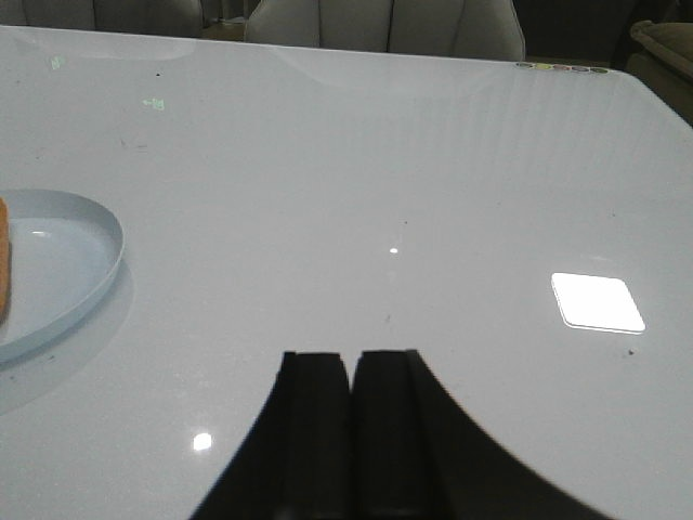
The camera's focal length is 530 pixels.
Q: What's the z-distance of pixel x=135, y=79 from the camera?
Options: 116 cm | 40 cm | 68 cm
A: 68 cm
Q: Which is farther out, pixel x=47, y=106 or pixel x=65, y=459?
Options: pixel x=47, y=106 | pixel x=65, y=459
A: pixel x=47, y=106
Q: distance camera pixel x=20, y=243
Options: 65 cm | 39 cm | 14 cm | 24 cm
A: 39 cm
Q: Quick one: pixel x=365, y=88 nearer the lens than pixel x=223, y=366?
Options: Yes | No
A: No
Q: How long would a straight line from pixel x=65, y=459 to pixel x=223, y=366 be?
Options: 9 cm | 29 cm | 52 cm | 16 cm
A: 9 cm
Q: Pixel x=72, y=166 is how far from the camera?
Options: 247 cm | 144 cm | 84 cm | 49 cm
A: 49 cm
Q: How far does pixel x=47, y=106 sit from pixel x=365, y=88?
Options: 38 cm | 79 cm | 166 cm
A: 38 cm
